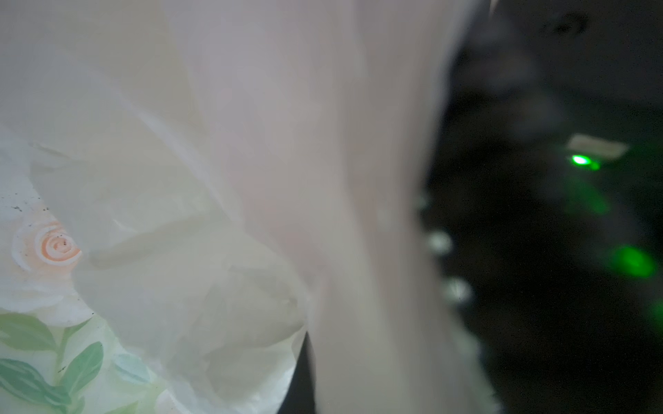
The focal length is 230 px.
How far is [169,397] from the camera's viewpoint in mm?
217

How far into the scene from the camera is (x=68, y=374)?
7.74 inches

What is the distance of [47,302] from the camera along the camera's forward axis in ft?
0.629

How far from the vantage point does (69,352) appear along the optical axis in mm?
196

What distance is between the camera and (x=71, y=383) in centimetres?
19.7

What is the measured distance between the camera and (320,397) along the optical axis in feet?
0.207

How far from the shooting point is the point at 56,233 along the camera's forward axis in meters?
0.192

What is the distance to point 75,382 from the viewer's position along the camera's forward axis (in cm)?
19.8

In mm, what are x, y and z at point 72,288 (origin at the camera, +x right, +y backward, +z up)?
(-211, -196, -71)

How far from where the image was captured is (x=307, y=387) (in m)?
0.060
